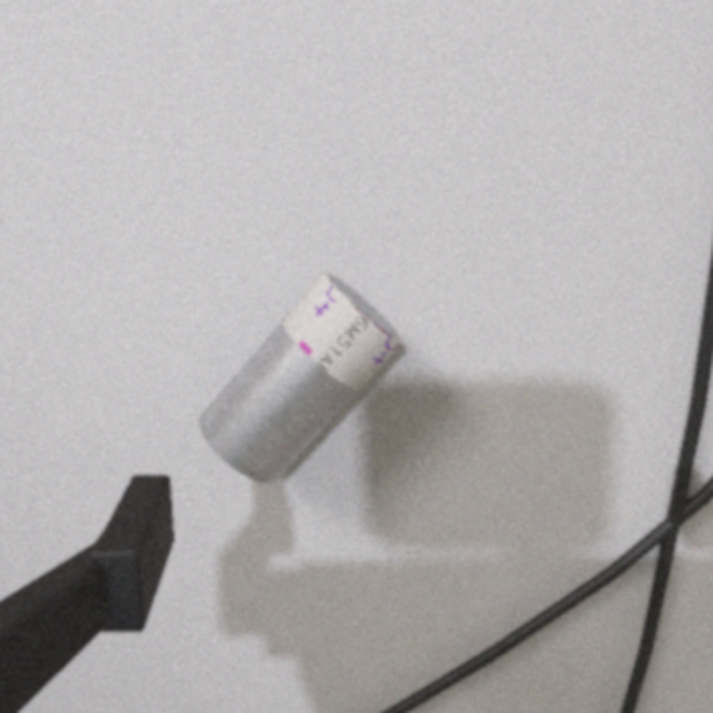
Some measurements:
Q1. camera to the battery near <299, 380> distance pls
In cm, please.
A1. 18.8 centimeters

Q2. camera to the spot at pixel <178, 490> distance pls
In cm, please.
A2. 22.2 centimeters

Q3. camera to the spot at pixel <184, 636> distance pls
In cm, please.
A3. 23.7 centimeters

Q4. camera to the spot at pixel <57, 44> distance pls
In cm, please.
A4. 18.6 centimeters

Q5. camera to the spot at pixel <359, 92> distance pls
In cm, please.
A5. 19.5 centimeters

